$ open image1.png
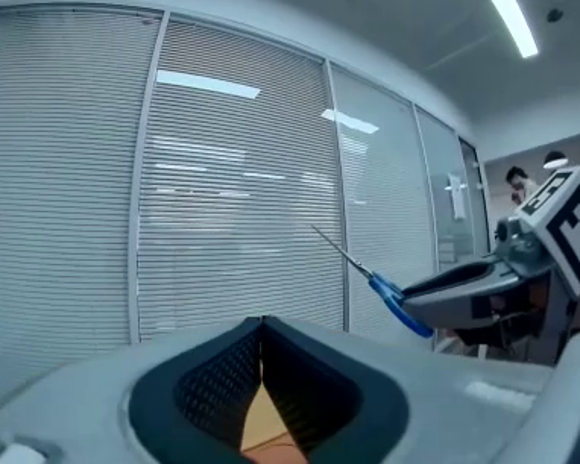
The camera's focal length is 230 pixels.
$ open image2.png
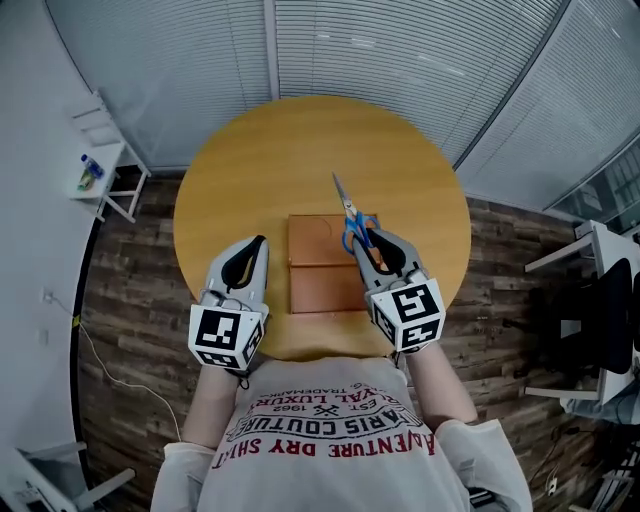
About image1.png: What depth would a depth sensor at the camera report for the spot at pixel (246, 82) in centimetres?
Relative to the camera, the spot at pixel (246, 82) sits at a depth of 111.2 cm.
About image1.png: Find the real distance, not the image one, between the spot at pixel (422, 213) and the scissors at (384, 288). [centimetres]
The real-world distance between the spot at pixel (422, 213) and the scissors at (384, 288) is approximately 200.7 cm.
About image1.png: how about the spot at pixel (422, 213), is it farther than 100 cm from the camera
yes
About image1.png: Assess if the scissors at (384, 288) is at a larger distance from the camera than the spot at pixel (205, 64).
no
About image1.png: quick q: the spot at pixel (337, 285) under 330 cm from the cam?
yes
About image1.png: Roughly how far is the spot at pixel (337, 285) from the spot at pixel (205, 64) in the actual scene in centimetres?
Taking depth into account, the spot at pixel (337, 285) and the spot at pixel (205, 64) are 146.8 cm apart.
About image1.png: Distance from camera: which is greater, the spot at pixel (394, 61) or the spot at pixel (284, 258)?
Between the spot at pixel (284, 258) and the spot at pixel (394, 61), the one that lies farther from the camera is the spot at pixel (394, 61).
